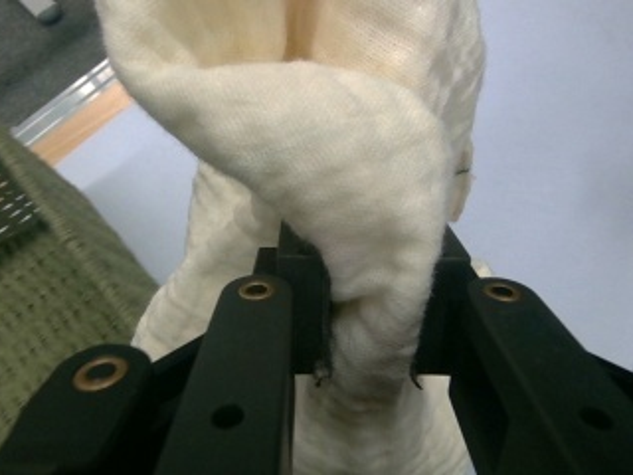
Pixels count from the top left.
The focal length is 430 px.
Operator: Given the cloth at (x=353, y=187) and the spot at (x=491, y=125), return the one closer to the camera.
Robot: the cloth at (x=353, y=187)
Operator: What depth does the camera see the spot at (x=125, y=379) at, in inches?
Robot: 2.4 inches
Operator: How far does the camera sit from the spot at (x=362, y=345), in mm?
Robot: 86 millimetres
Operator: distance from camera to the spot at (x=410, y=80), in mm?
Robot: 81 millimetres
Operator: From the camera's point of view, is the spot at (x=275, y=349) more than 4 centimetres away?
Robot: yes
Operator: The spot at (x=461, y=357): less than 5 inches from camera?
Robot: yes
